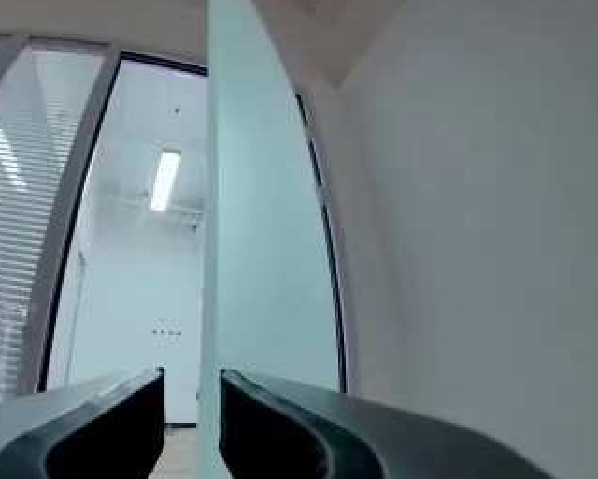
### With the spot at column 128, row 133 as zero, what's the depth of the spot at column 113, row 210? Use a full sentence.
Depth-wise, the spot at column 113, row 210 exceeds the spot at column 128, row 133 by 75 cm.

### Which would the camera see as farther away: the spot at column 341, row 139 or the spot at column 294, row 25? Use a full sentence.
Comparing the spot at column 341, row 139 with the spot at column 294, row 25, the object at greater depth is the spot at column 294, row 25.

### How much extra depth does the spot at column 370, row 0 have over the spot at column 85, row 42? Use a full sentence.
Relative to the camera, the spot at column 370, row 0 is deeper than the spot at column 85, row 42 by 72 cm.

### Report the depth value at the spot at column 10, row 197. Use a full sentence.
Measured from the camera, the spot at column 10, row 197 is 49 cm away.

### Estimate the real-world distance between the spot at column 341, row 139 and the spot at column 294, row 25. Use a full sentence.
Going straight from the spot at column 341, row 139 to the spot at column 294, row 25 covers 108 cm.

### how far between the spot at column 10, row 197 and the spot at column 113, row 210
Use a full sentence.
The estimated distance from the spot at column 113, row 210 to the spot at column 10, row 197 is 346 cm.

